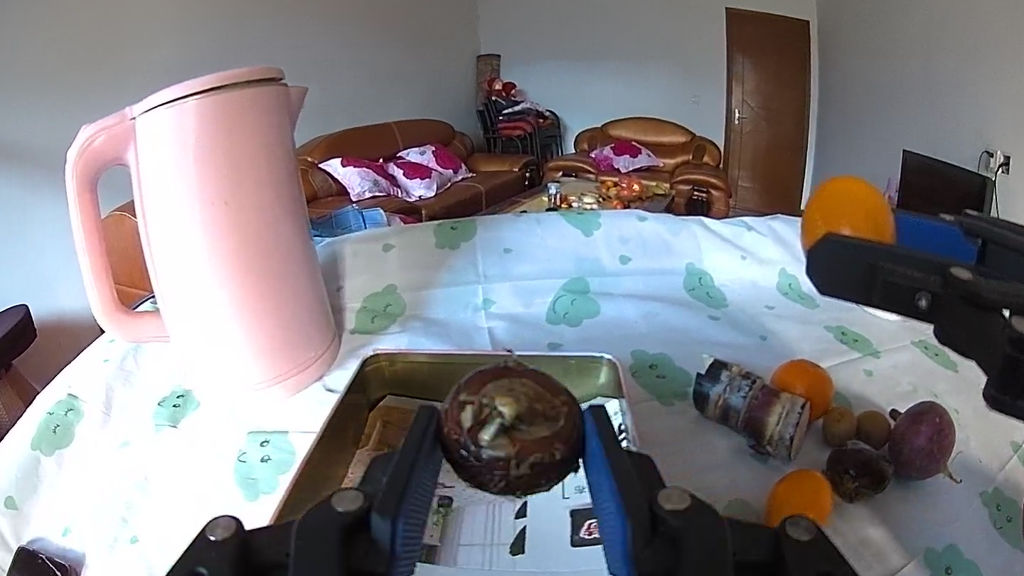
Q: Which horizontal direction does the pink kettle take toward the dark brown fruit located at (x=513, y=425) in this image, right or left?
A: right
Q: If the pink kettle stays put, does the dark brown fruit located at (x=513, y=425) need a nudge closer to the camera or farther from the camera to meet it?
A: farther
Q: In the image, should the pink kettle move up or down to reach the dark brown fruit located at (x=513, y=425)?
A: down
